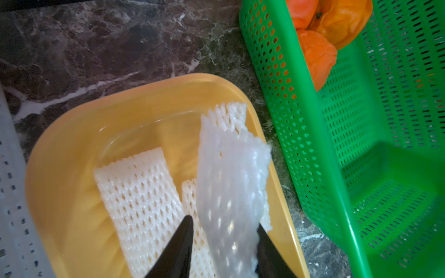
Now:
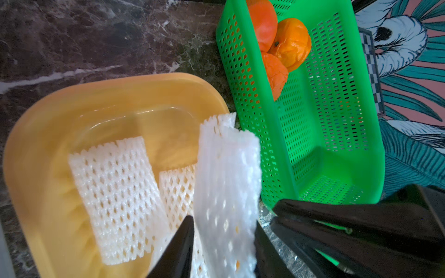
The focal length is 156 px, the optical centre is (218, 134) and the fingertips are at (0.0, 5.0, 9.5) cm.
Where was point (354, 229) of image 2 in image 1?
out of view
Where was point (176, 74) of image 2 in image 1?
[193, 76]
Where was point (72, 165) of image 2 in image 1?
[97, 179]
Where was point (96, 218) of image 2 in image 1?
[121, 233]
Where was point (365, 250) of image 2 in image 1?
out of view
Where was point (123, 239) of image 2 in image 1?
[146, 256]
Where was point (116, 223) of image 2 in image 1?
[140, 239]
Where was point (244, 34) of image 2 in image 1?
[272, 12]
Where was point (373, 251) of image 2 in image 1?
out of view
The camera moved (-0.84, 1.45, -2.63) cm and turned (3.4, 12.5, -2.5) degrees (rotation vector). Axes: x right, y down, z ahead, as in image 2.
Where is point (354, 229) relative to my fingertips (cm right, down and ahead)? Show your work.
Same point in image 1: out of view, so can't triangulate
Estimated depth: about 9.2 cm
Right of the camera: about 8.1 cm
Down from the camera: about 5.2 cm
Offset = (right, down, depth) - fingertips = (8.1, 5.2, 9.2) - (0.0, 5.0, 9.5) = (8.1, 0.2, -0.3) cm
Between the fingers? no
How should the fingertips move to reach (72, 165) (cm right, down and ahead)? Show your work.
Same point in image 1: (97, 179)
Lens distortion: small
Without the rotation = (97, 179) rotated by (-3.4, -12.5, 2.5) degrees = (23, 194)
Parallax in x = 23 - 72 = -49 px
Pixels from centre = 23 - 218 = -195 px
Depth = (focal length * move right - pixels from centre * move ahead) / parallax = (156 * (-0.84) - (-195) * (-2.63)) / (-49) = (-131.04 - 512.85) / (-49) = -643.89 / (-49) = 13.1 cm
Right of the camera: about -12.2 cm
Down from the camera: about 2.4 cm
Offset = (right, down, depth) - fingertips = (-12.2, 2.4, 13.1) - (0.0, 5.0, 9.5) = (-12.2, -2.6, 3.6) cm
Between the fingers? no
